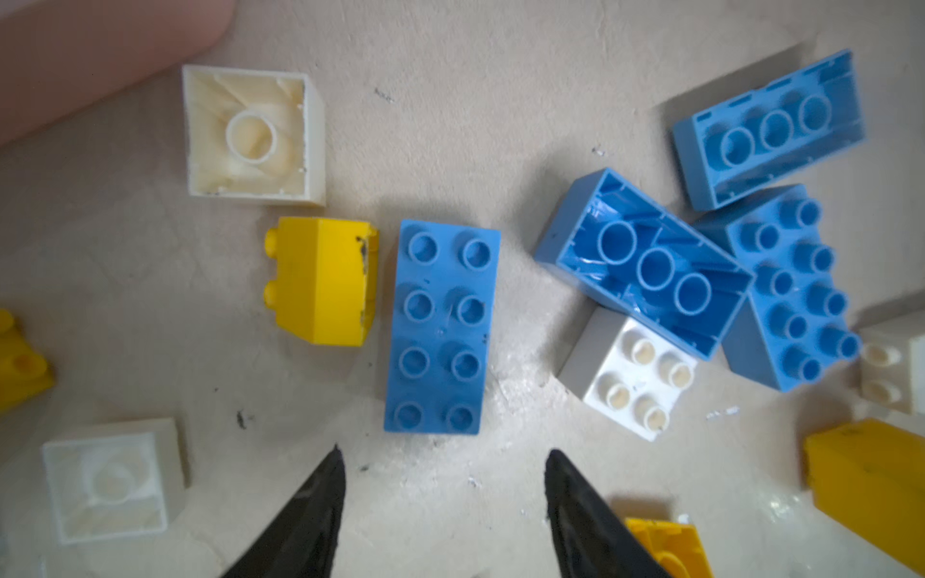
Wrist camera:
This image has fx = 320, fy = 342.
Distance and direction, both horizontal and vertical, from the gripper's aim to the yellow brick at [323, 280]? Answer in centimetres. No need to be exact. Write numbers in words.
Three centimetres left, five centimetres up

How far should the fingers shift up or down, in the wrist frame, to be in line with the studs-up blue brick at [443, 325]? Answer in centimetres. No need to be exact. Write numbers in words.
Three centimetres up

Robot, how far forward along the gripper's axis is the studs-up blue brick at [443, 325] from your fingertips? Answer in centimetres. No need to be exact. Write numbers in words.
Two centimetres

